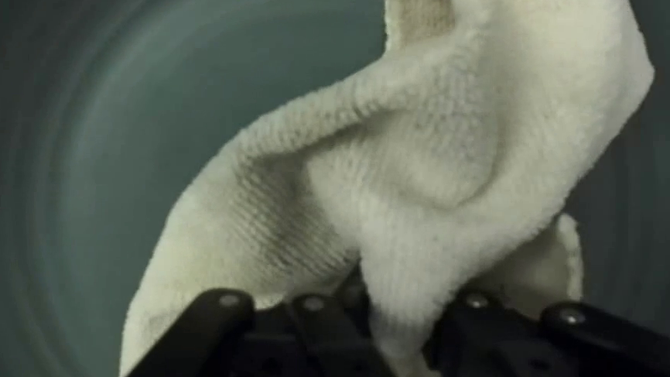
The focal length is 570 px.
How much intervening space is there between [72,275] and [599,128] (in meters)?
0.163

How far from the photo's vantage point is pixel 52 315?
18.8cm

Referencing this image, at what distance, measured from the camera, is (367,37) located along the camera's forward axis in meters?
0.182

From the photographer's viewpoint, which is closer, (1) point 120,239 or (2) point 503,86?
(2) point 503,86

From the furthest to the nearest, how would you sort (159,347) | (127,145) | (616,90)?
(127,145), (616,90), (159,347)

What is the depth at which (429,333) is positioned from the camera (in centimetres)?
13.1

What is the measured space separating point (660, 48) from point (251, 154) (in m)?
0.133

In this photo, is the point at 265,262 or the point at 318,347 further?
the point at 265,262

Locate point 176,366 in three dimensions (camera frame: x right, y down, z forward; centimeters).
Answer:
(-2.8, 3.2, 9.9)

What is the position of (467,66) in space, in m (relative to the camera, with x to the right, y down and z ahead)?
(0.028, -0.026, 0.124)

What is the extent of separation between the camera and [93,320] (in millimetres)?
192

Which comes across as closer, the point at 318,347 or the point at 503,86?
the point at 318,347

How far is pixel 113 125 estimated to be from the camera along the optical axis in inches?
6.99

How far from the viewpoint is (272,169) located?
13.3 cm

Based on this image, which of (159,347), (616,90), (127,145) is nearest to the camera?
(159,347)

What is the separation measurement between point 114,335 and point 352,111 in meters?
0.126

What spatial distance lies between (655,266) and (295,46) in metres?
0.143

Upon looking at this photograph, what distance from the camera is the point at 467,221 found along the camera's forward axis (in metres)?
0.127

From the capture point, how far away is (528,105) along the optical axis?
127 mm

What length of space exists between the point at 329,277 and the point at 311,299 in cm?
1.9

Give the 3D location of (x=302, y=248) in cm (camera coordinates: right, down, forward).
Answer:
(-0.8, 1.5, 14.0)

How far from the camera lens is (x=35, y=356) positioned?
0.614 ft

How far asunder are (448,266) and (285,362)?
42 mm
